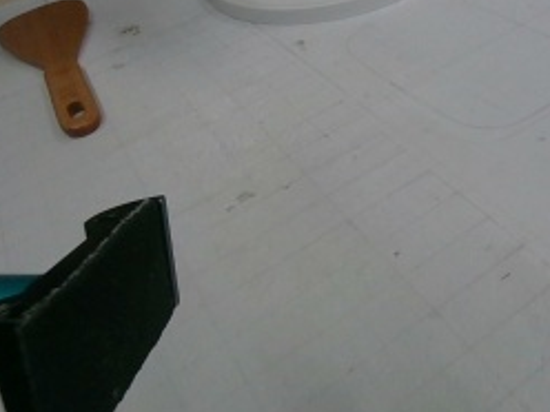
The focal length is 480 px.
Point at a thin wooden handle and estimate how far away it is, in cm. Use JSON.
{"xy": [65, 78], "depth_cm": 33.4}
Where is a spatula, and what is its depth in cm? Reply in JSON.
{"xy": [43, 34], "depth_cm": 39.3}
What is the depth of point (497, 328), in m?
0.175
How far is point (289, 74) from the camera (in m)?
0.312
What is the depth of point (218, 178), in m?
0.252
